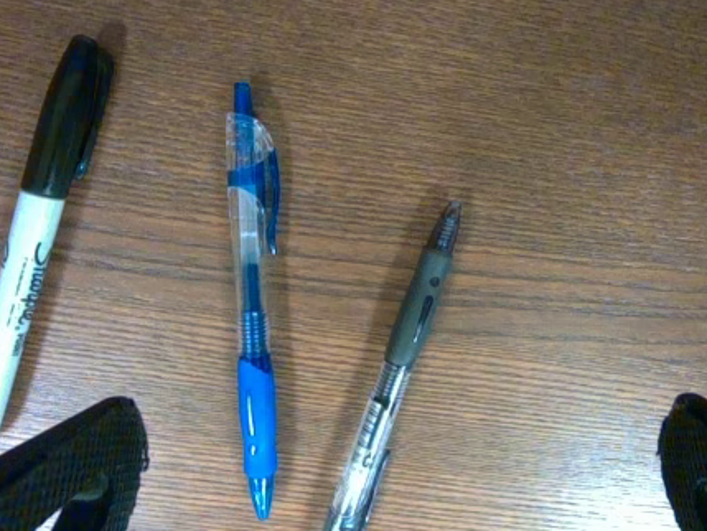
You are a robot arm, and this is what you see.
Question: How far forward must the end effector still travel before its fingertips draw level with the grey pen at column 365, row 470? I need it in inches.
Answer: 2.2 inches.

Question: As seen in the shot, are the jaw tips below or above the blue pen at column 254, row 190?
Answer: The jaw tips appear below the blue pen at column 254, row 190 in the shot.

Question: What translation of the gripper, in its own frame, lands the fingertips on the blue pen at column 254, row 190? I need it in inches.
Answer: Roughly 1.9 inches left, 0.4 inches up and 3.4 inches forward.

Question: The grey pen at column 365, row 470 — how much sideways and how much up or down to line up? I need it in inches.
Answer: Roughly 0.6 inches left and 3.0 inches down.

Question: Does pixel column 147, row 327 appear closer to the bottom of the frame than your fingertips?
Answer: No.

